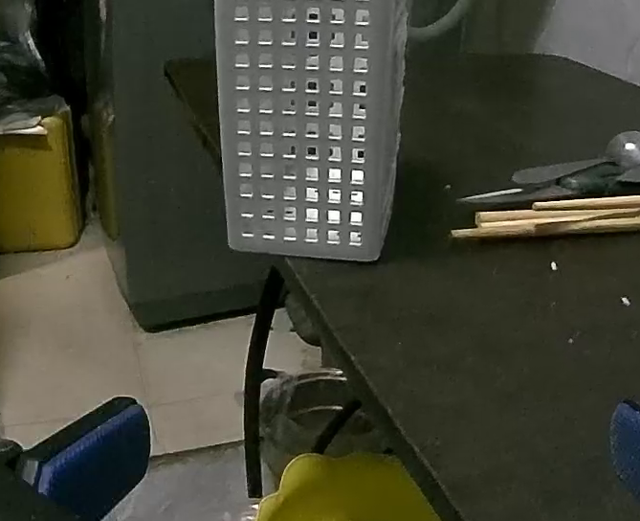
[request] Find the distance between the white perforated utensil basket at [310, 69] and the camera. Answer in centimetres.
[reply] roughly 28.3 centimetres
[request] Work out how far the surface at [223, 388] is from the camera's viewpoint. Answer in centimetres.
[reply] roughly 137.7 centimetres
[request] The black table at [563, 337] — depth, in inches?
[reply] roughly 10.7 inches
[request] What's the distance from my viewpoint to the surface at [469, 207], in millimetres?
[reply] roughly 382 millimetres
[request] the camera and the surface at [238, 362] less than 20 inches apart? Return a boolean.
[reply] false
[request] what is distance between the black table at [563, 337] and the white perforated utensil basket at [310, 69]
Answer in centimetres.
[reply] roughly 14.8 centimetres
